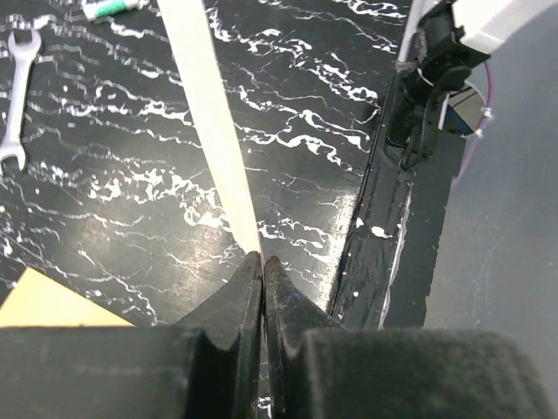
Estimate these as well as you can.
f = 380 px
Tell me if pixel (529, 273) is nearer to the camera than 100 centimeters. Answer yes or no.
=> Yes
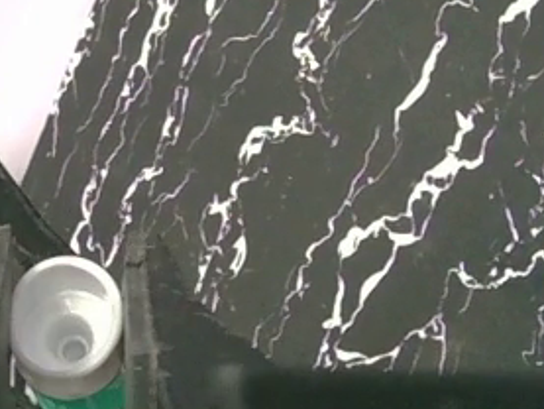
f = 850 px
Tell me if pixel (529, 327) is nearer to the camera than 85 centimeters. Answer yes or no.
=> Yes
